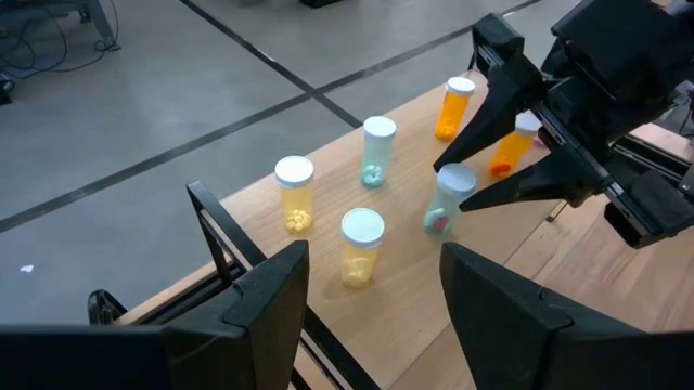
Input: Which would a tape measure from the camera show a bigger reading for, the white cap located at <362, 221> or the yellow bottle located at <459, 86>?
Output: the yellow bottle
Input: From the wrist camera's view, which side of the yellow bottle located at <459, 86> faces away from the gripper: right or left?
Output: right
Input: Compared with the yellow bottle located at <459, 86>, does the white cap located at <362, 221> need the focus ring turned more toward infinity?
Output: no
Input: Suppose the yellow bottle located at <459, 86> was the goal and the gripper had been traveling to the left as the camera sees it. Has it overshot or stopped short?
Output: overshot
